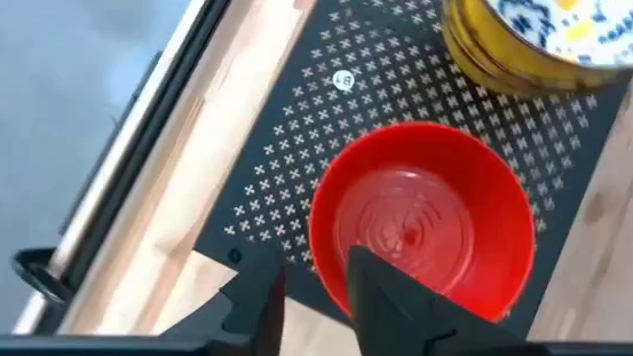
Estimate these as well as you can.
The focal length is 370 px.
[request] For the red mini bowl at 419,197, the stationary target, which direction must the patterned bowl at 585,25 be moved horizontally in the image?
[reply] left
[request] Considering only the vertical axis of the image, is the red mini bowl at 419,197 down or up from the patterned bowl at 585,25?
[reply] down
